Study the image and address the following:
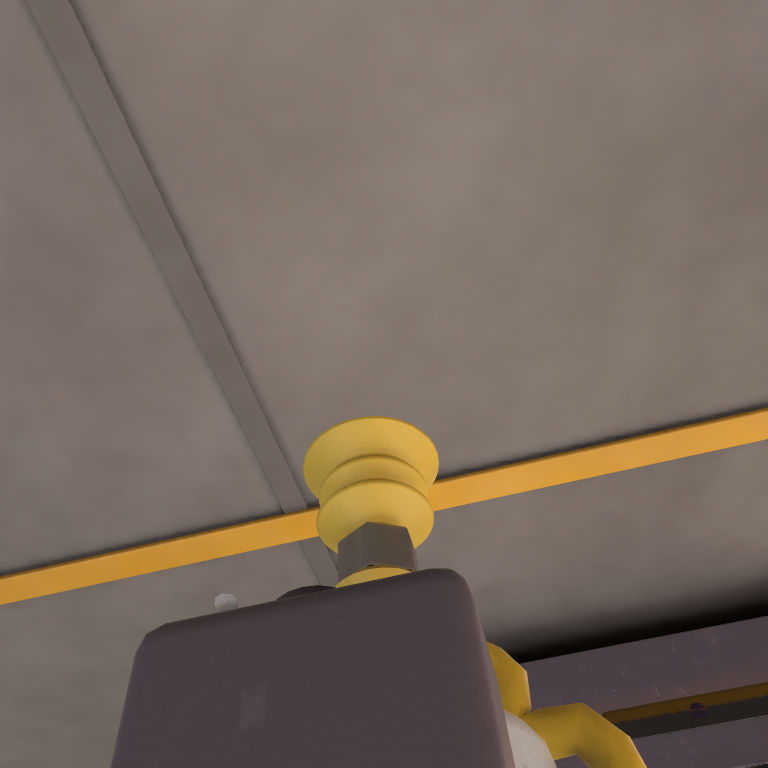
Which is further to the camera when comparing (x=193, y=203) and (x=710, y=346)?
(x=710, y=346)

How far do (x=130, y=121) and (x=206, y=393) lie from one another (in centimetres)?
16.8

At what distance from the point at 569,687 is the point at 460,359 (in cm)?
30.5

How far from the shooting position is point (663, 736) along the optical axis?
1.761ft

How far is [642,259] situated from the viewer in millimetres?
413

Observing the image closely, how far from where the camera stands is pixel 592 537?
0.57 m

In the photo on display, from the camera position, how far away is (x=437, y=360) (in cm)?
44.8

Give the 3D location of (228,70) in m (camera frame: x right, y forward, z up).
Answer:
(-0.071, 0.335, 0.144)

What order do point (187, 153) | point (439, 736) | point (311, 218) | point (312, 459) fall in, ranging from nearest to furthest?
point (439, 736) → point (312, 459) → point (187, 153) → point (311, 218)

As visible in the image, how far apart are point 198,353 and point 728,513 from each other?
411mm

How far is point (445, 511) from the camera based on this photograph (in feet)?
1.75

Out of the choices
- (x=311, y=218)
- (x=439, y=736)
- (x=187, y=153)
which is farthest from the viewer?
(x=311, y=218)

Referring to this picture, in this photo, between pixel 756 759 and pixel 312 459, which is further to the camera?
pixel 756 759

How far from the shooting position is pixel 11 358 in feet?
1.40

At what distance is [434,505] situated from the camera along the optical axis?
1.700 feet

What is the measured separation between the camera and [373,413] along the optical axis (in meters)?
0.47

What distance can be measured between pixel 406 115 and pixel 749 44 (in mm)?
164

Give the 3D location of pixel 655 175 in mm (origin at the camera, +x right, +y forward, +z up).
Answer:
(142, 382, 109)

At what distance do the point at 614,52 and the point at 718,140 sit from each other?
7.6 centimetres

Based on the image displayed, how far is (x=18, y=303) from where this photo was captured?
1.323ft

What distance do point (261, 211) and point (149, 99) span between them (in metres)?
0.07

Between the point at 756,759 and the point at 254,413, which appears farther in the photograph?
the point at 756,759

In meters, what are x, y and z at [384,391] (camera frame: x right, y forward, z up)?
(0.000, 0.460, -0.005)
